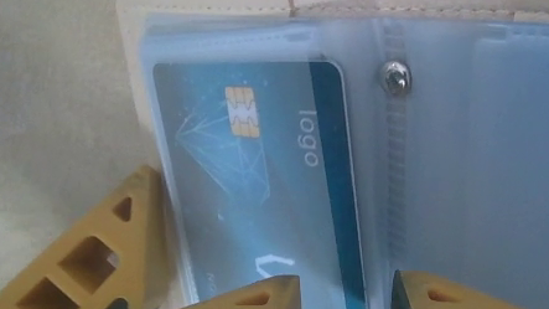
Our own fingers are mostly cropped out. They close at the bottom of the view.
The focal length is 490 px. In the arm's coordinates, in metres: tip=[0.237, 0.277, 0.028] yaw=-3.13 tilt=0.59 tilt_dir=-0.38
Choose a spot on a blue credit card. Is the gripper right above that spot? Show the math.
Blue credit card: at (254, 139)
Going straight down, the gripper lands at: (377, 268)
Gap right in the picture ~ -0.028 m
Gap up in the picture ~ 0.025 m
Picture right, in the arm's axes = (cos(yaw), sin(yaw)) = (cos(-3.13), sin(-3.13)) = (-1.000, -0.012)
Picture up, in the arm's axes = (-sin(yaw), cos(yaw)) = (0.012, -1.000)
Move = gap right * picture right + gap up * picture up = -0.028 * (-1.000, -0.012) + 0.025 * (0.012, -1.000) = (0.028, -0.025) m
Target = tip + move = (0.237, 0.277) + (0.028, -0.025) = (0.265, 0.252) m
Length of the move = sqrt(0.028**2 + (-0.025)**2) = 0.038 m
Lined up (within 0.02 m)? 0.038 >= 0.02, so no
